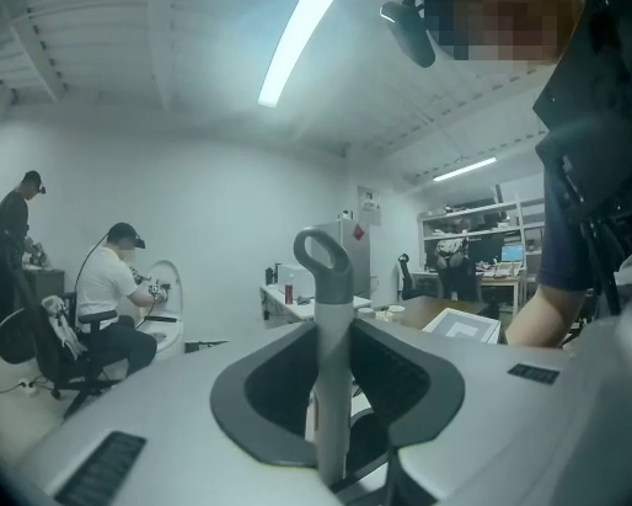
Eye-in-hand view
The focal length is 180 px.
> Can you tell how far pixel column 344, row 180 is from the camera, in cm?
~273.6 cm.
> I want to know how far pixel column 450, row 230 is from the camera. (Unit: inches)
~135.7 in.
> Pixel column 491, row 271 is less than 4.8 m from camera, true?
Yes.
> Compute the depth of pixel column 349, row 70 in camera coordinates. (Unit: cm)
~121.2 cm.
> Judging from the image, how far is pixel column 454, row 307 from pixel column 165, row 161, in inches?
~118.5 in.
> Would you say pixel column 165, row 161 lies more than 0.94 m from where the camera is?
Yes.
